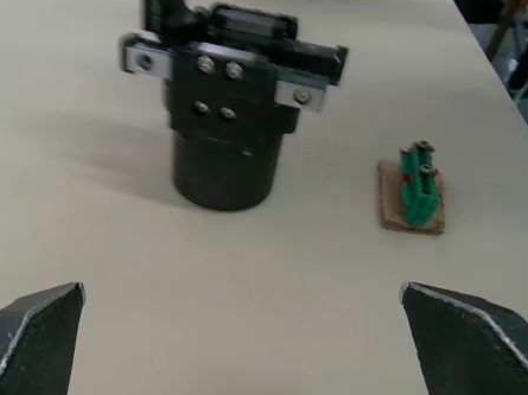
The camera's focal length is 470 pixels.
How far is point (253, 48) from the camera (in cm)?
18.1
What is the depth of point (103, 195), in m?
0.209
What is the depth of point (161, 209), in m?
0.206
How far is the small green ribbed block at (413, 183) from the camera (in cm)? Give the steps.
Actual size ≈ 1.4 cm
Endpoints: (401, 185), (434, 181)
Size in the image = √((434 − 401)² + (185 − 181)²) = 33 px
Distance from the camera = focal length × actual size ÷ size in the image = 470 × 1.4 ÷ 33 = 19.9 cm
